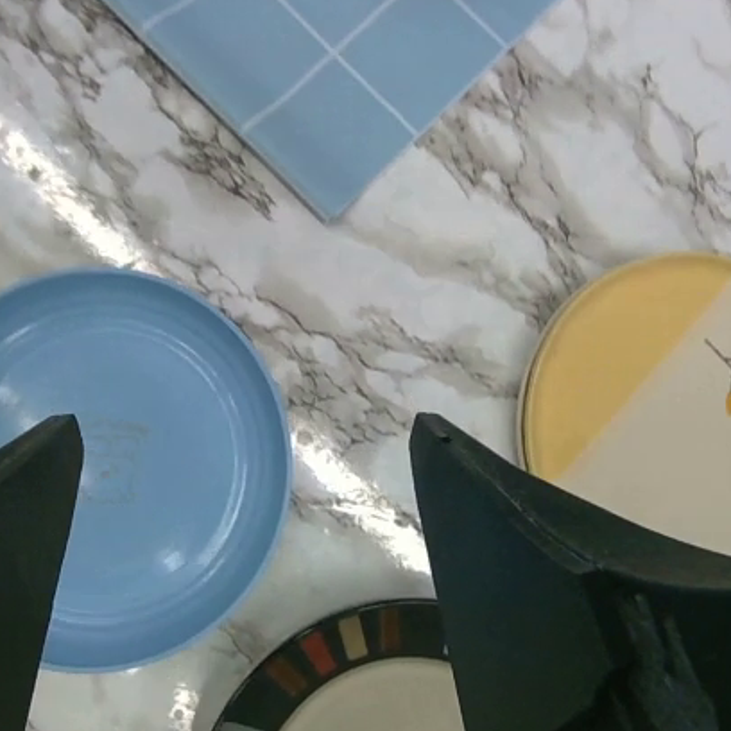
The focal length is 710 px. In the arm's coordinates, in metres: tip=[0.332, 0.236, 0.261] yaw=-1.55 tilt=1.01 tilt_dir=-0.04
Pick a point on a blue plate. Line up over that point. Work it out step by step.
Blue plate: pixel (172, 398)
Going straight down, the gripper lands at: (217, 434)
Error right in the image: about -0.024 m
Error up in the image: about 0.018 m
Image right, in the arm's axes = (cos(yaw), sin(yaw)) = (cos(-1.55), sin(-1.55)) = (0.021, -1.000)
Image up, in the arm's axes = (-sin(yaw), cos(yaw)) = (1.000, 0.021)
Move = error right * image right + error up * image up = -0.024 * (0.021, -1.000) + 0.018 * (1.000, 0.021) = (0.017, 0.024) m
Goal = tip + move = (0.332, 0.236) + (0.017, 0.024) = (0.349, 0.260) m
Length of the move = sqrt(0.017^2 + 0.024^2) = 0.029 m
Already lined up (within 0.02 m)? 0.029 >= 0.02, so no
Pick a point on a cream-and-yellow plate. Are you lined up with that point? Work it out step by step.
Cream-and-yellow plate: pixel (683, 398)
Going straight down, the gripper lands at: (217, 434)
Error right in the image: about 0.269 m
Error up in the image: about 0.017 m
Image right, in the arm's axes = (cos(yaw), sin(yaw)) = (cos(-1.55), sin(-1.55)) = (0.021, -1.000)
Image up, in the arm's axes = (-sin(yaw), cos(yaw)) = (1.000, 0.021)
Move = error right * image right + error up * image up = 0.269 * (0.021, -1.000) + 0.017 * (1.000, 0.021) = (0.023, -0.269) m
Goal = tip + move = (0.332, 0.236) + (0.023, -0.269) = (0.355, -0.033) m
Length of the move = sqrt(0.023^2 + (-0.269)^2) = 0.270 m
Lined up (within 0.02 m)? 0.270 >= 0.02, so no
